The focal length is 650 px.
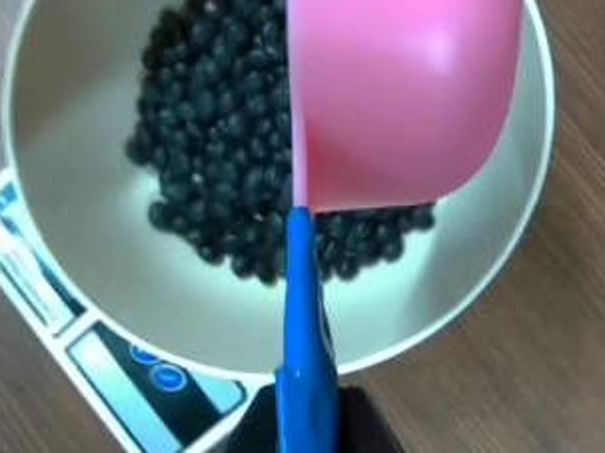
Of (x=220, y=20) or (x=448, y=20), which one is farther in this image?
(x=220, y=20)

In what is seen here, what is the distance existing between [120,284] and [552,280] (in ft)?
0.598

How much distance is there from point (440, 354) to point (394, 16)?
0.214 meters

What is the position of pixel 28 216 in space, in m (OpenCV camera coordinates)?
(-0.084, -0.003, 0.201)

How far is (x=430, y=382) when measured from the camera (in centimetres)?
29.1

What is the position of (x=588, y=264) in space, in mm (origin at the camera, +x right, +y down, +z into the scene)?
(125, 16, 282)

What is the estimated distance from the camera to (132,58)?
0.810ft

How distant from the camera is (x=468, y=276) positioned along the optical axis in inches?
7.71

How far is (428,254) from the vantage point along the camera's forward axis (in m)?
0.236

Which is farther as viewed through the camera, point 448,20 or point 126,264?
point 126,264

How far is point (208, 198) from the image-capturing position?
0.810ft

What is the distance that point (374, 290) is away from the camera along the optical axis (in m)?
0.240

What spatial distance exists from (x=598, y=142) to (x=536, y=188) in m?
0.120

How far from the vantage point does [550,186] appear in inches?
11.16

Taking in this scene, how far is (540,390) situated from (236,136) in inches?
6.78

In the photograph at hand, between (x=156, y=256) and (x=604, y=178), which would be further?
(x=604, y=178)

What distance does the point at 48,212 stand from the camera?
0.688ft

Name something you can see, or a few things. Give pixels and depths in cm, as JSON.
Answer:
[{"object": "pink scoop", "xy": [406, 22], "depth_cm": 10.1}]
